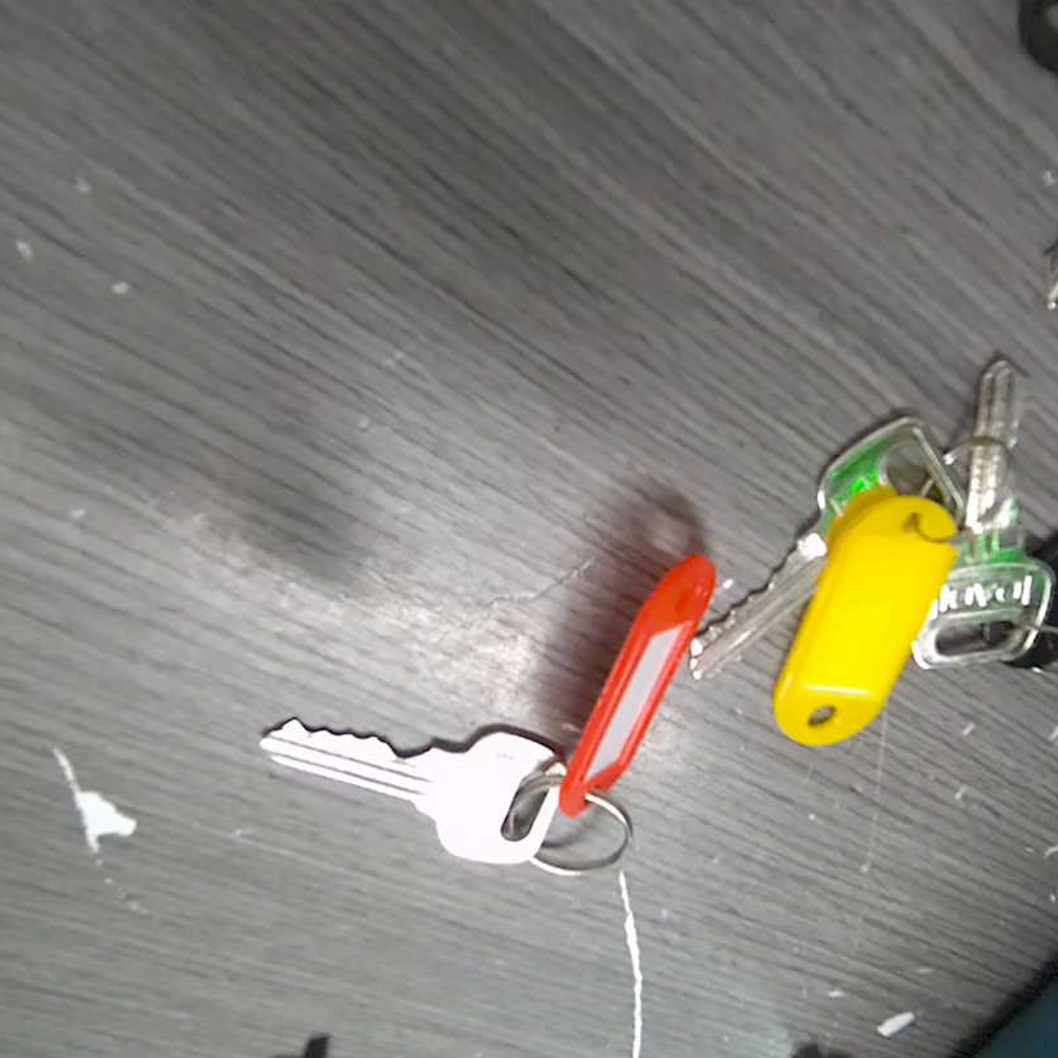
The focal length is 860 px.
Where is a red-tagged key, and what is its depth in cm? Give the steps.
Pixel: (669, 621)
Edges: (571, 815), (701, 556)
Size in the image = sqrt((701 - 571)^2 + (815 - 556)^2) = 290 px
Actual size: about 5.0 cm
Depth = focal length * actual size / size in the image = 860 * 5.0 / 290 = 14.8 cm
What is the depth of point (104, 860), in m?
0.151
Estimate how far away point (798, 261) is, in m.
0.123
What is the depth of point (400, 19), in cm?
10.2
